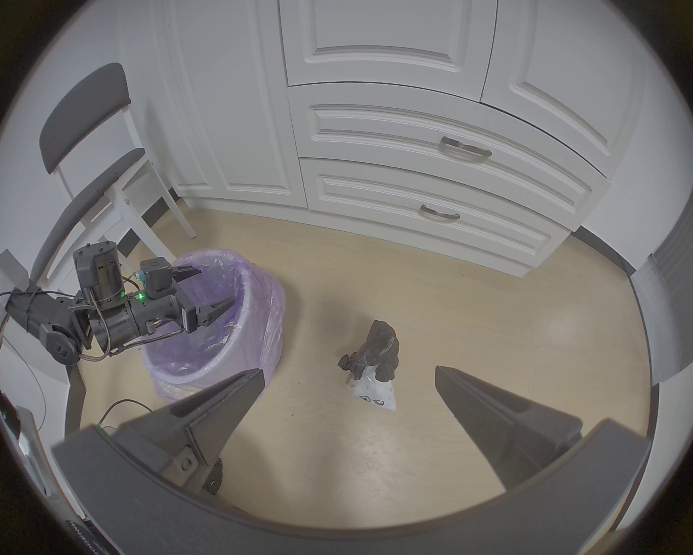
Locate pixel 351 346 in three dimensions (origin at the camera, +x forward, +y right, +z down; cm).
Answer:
(43.7, 1.2, 16.5)

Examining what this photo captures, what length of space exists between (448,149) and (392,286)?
0.372 metres

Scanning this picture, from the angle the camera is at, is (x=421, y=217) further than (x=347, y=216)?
No

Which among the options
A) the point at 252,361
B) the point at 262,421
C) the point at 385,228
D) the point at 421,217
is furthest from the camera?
the point at 385,228

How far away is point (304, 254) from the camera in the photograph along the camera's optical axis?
59.9 centimetres

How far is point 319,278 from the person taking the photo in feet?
1.795

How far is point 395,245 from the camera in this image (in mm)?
613

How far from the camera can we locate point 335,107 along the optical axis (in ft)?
1.026

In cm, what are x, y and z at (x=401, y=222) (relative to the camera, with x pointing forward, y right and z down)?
(52.9, 16.2, -16.3)

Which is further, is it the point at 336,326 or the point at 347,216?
the point at 347,216

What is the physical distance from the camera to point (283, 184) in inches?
21.13

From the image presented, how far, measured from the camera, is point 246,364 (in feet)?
0.802

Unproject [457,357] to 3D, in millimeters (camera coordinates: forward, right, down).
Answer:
(407, 280, 201)

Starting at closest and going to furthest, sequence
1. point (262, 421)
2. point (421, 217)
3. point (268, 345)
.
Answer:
point (268, 345) < point (262, 421) < point (421, 217)

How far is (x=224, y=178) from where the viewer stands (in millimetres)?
570

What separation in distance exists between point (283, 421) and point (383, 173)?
0.623m

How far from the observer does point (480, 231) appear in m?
0.451

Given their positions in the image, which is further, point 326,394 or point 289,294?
point 289,294

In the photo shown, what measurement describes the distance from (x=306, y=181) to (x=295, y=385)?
1.784ft

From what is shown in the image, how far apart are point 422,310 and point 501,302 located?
28.5cm

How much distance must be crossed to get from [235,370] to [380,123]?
0.517 m

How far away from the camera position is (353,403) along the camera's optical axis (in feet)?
1.195

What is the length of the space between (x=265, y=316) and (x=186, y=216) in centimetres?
93.6
